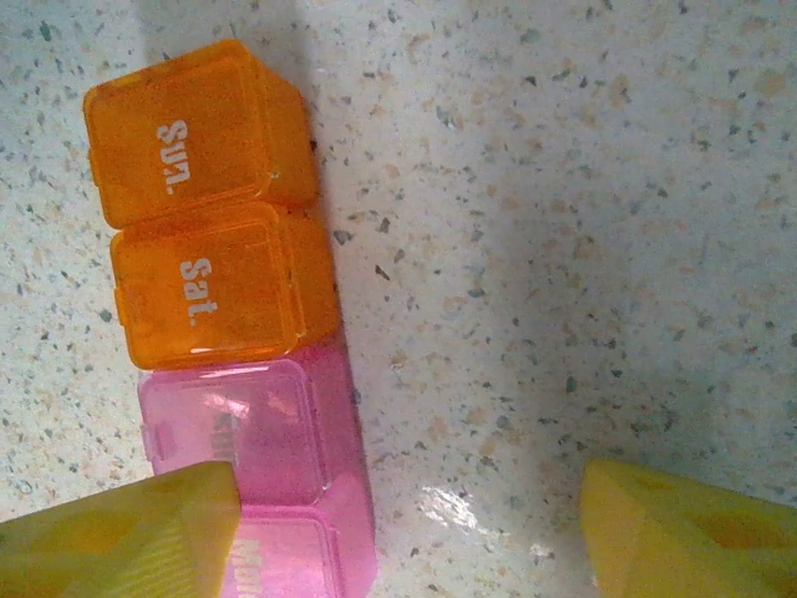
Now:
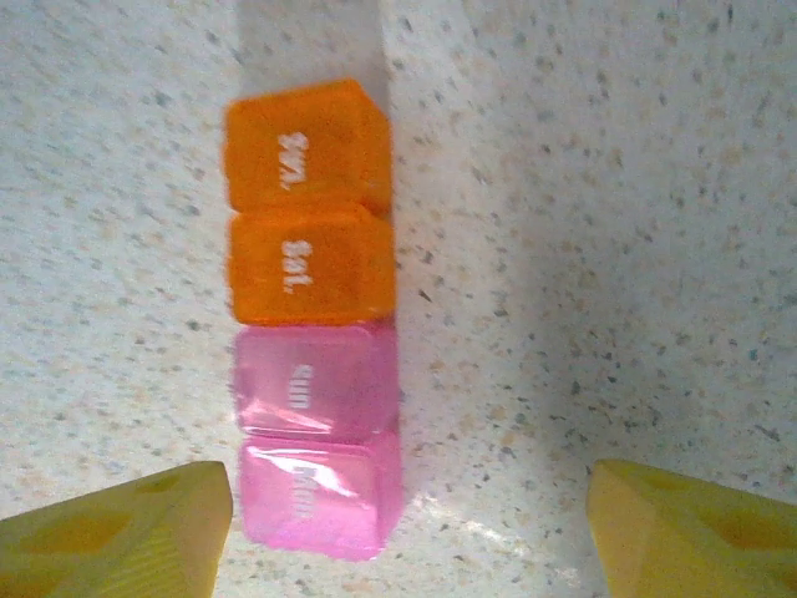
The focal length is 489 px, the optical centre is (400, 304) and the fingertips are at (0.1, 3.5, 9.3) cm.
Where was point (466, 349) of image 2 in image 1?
[434, 339]
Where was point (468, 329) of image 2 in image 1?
[437, 313]
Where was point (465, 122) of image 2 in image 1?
[427, 49]
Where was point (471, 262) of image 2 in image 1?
[438, 229]
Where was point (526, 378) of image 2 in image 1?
[509, 373]
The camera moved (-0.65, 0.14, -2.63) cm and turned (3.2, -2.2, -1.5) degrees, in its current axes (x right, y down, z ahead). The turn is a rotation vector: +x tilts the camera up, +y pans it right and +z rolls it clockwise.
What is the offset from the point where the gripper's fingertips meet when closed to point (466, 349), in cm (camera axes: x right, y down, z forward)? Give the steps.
In image 1: (434, 339)
Lens distortion: small
Corrected for the turn = (434, 339) rotated by (-3.2, 2.2, 1.5) degrees = (452, 368)
Disparity in y = 368 − 349 = 19 px
Pixels from centre = 368 − 304 = 64 px
Depth = (focal length × move down − pixels from centre × move ahead) / disparity = (489 × 0.14 − 64 × (-2.63)) / 19 = (68.46 − (-168.32)) / 19 = 236.78 / 19 = 12.5 cm
Right of the camera = (x − centre x) × depth / focal length = (466 − 400) × 12.5 / 489 = 1.7 cm
Down from the camera = (y − centre y) × depth / focal length = (349 − 304) × 12.5 / 489 = 1.2 cm
Offset = (right, down, depth) − fingertips = (1.7, 1.2, 12.5) − (0.1, 3.5, 9.3) = (1.6, -2.3, 3.2) cm
If I closed now, would that point be between the fingertips? no
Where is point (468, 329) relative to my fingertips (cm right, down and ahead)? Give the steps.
In image 1: (437, 313)
Lens distortion: small
Corrected for the turn = (437, 313) rotated by (-3.2, 2.2, 1.5) degrees = (455, 342)
Disparity in x = 455 − 468 = -13 px
Pixels from centre = 455 − 400 = 55 px
Depth = (focal length × move right − pixels from centre × move ahead) / disparity = (489 × (-0.65) − 55 × (-2.63)) / (-13) = (-317.85 − (-144.65)) / (-13) = -173.2 / (-13) = 13.3 cm
Right of the camera = (x − centre x) × depth / focal length = (468 − 400) × 13.3 / 489 = 1.8 cm
Down from the camera = (y − centre y) × depth / focal length = (329 − 304) × 13.3 / 489 = 0.7 cm
Offset = (right, down, depth) − fingertips = (1.8, 0.7, 13.3) − (0.1, 3.5, 9.3) = (1.7, -2.8, 4.0) cm
If I closed now, would that point be between the fingertips? no
